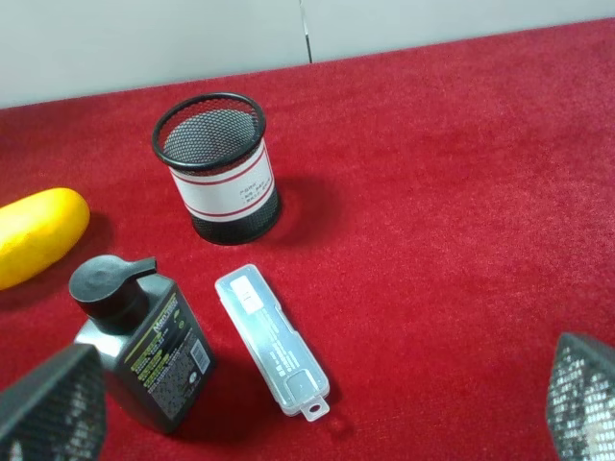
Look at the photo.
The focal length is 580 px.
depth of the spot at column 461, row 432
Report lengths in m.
0.358
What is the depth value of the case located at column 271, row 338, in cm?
40.8
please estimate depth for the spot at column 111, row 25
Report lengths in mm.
639
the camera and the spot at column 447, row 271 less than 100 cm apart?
yes
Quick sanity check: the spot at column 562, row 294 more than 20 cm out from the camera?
yes
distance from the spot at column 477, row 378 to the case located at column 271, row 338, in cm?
14.0
